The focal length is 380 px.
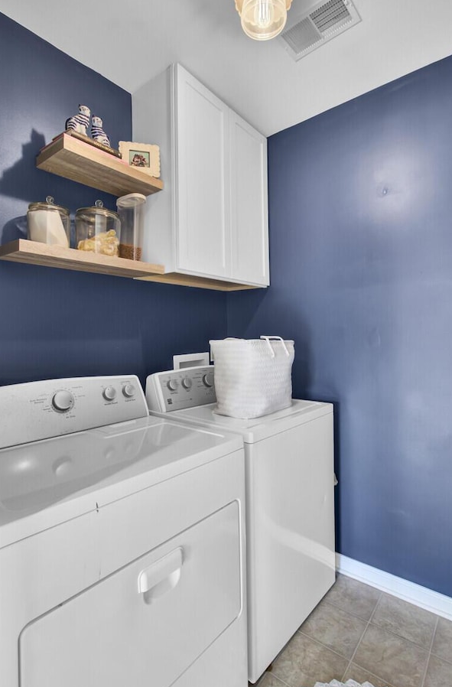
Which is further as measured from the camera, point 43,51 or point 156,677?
point 43,51

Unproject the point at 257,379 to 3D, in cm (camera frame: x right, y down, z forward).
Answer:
(13, 15, 155)

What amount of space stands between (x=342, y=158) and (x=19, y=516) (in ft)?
6.78

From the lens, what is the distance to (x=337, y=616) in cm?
167

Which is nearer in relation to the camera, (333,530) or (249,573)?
(249,573)

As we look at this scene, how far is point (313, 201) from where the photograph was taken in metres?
2.08

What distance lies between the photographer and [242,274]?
6.64 ft

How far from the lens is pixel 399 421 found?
1805mm

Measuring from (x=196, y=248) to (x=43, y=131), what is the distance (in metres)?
0.76

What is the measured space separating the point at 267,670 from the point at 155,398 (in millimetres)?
1109

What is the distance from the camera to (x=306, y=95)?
1.89 metres

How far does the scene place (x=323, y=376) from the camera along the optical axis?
2.06m

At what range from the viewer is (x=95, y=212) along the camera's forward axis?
4.89 ft

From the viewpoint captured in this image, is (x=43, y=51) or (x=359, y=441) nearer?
(x=43, y=51)

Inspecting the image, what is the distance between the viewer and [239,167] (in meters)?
2.02

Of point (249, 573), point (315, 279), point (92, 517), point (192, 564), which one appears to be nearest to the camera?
point (92, 517)

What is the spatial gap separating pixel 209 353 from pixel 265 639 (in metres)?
1.39

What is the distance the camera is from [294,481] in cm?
151

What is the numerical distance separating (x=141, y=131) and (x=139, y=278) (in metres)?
0.70

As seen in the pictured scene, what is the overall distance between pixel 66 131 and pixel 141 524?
1.35 m

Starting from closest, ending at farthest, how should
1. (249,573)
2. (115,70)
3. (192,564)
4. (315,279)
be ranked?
1. (192,564)
2. (249,573)
3. (115,70)
4. (315,279)

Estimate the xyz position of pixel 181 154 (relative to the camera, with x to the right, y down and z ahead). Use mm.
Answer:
(-195, -830, 1649)

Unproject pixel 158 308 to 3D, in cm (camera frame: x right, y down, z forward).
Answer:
(-36, -18, 199)
